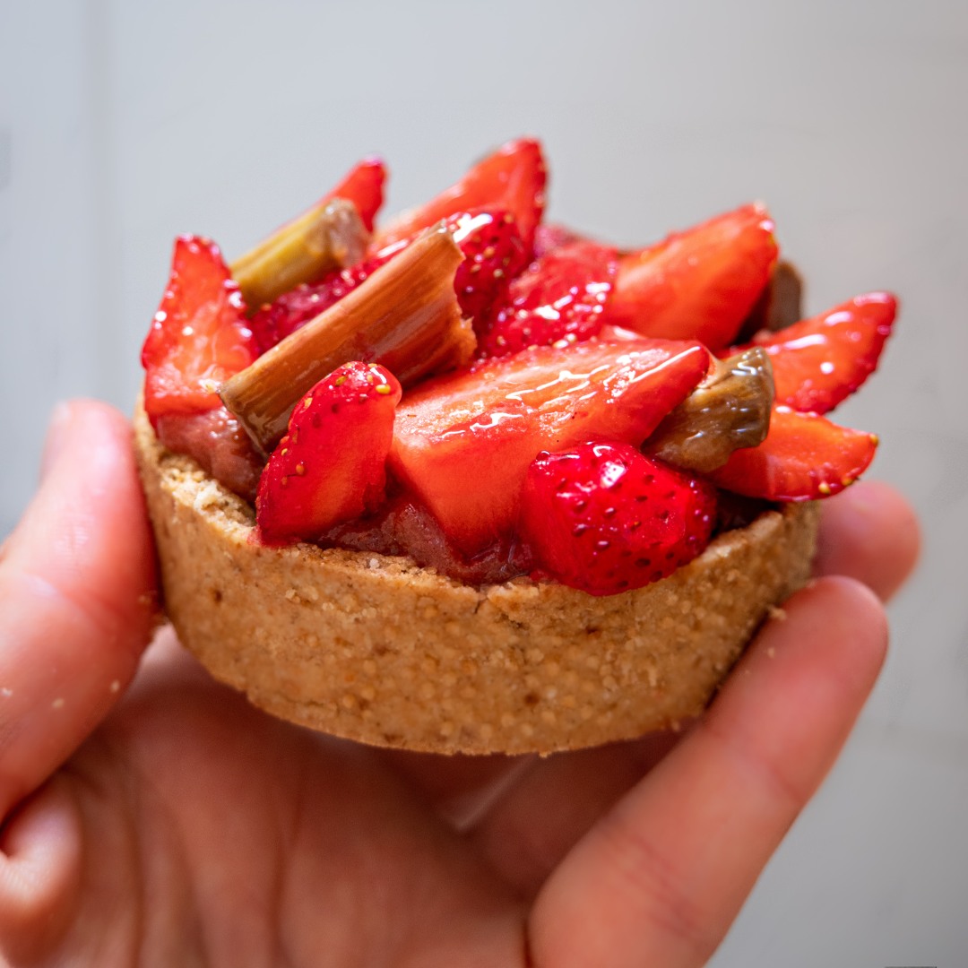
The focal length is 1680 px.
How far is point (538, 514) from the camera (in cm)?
18.3
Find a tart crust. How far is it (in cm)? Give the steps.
Position in the image: (454, 630)
Edges: (168, 601), (735, 654)
Size in pixels = sqrt((735 - 168)**2 + (654 - 601)**2) = 569 px
Actual size ~ 6.7 cm
Distance = focal length * actual size / size in pixels = 1680 * 6.7 / 569 = 19.8 cm
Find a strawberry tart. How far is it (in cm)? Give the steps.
Position in the image: (488, 463)
Edges: (146, 487), (872, 435)
Size in pixels = sqrt((872 - 146)**2 + (487 - 435)**2) = 728 px
Actual size ~ 8.5 cm
Distance = focal length * actual size / size in pixels = 1680 * 8.5 / 728 = 19.6 cm
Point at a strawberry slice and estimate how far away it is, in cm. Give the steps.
Position in the image: (527, 419)
Edges: (401, 480), (701, 347)
Size in pixels = sqrt((701 - 401)**2 + (480 - 347)**2) = 328 px
Actual size ~ 3.6 cm
Distance = focal length * actual size / size in pixels = 1680 * 3.6 / 328 = 18.4 cm
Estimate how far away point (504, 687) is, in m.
0.20
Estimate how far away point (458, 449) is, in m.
0.18
